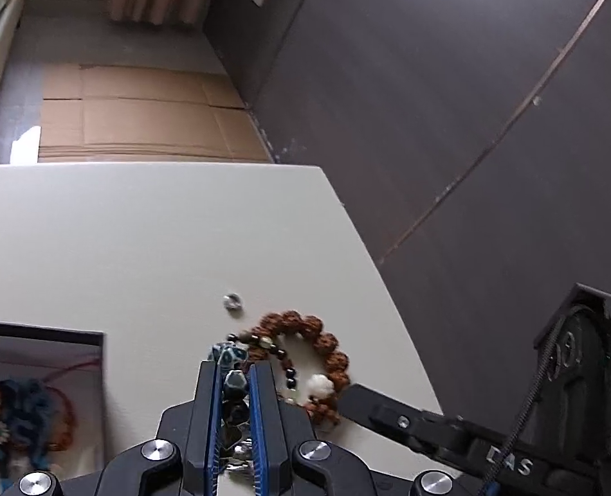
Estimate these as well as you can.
### Find the distance between pixel [76, 81] and pixel [512, 272]. Use inches. A rough figure will do.
Just about 51 inches.

### Could you estimate how far pixel [291, 322] is from the camera, in inches? A rough figure will do.
I'd say 12 inches.

### What depth does the camera see pixel [173, 136] at, in inches? A rough figure will do.
Roughly 42 inches from the viewpoint.

### Nearer to camera: pixel [440, 295], or pixel [76, 81]?
Pixel [440, 295].

### What's the depth to pixel [470, 51], in inches? A rough figure will do.
25 inches from the camera.

### Given pixel [512, 272] and pixel [139, 200], return the one farther from the camera.
That's pixel [512, 272].

